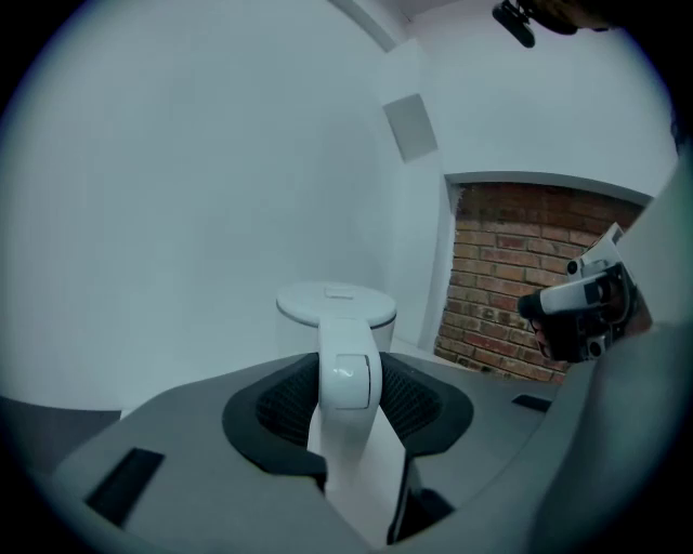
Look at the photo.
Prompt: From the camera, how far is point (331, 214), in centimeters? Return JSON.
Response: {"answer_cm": 37.6}

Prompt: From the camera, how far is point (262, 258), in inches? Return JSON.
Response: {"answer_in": 11.1}

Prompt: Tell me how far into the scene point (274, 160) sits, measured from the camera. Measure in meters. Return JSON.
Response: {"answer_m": 0.256}

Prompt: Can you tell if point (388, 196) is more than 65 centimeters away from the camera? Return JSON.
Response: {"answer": false}

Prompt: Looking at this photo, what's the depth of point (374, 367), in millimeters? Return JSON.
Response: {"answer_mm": 84}

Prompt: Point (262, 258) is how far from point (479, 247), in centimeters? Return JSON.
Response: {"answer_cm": 73.8}

